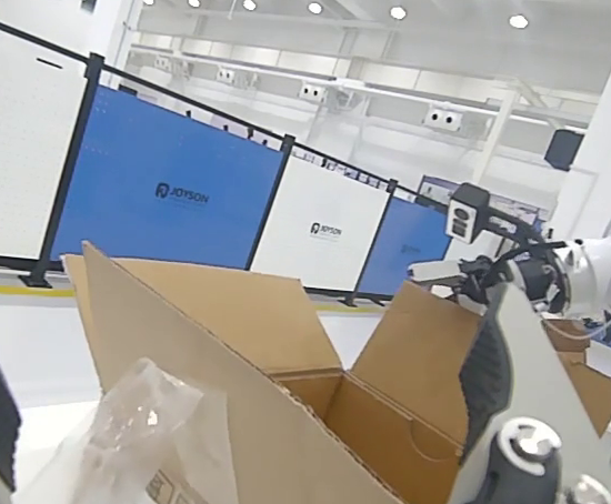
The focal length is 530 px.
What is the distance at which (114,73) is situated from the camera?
8.108ft

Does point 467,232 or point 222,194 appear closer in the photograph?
point 467,232

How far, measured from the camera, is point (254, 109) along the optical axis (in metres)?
10.188

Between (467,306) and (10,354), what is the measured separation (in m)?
1.812

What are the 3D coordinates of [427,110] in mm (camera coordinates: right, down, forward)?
(2102, -2478, 9719)

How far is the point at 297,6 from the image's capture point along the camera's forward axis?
34.367 feet

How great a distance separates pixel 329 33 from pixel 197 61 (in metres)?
2.566

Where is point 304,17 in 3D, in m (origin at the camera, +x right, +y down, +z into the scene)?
(-0.007, -4.558, 10.397)

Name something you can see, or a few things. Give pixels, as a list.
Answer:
- crumpled clear plastic wrap (124,426)

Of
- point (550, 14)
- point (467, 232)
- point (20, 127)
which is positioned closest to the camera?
point (467, 232)

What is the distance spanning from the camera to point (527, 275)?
542 millimetres

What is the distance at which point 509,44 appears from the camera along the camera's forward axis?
31.502 ft

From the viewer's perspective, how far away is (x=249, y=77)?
10278 millimetres

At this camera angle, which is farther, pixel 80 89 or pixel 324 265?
pixel 324 265

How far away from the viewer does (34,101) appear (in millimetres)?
2224

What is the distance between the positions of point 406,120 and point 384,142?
52.8cm

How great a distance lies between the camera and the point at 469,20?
32.554 feet

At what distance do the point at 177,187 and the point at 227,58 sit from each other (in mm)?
7994
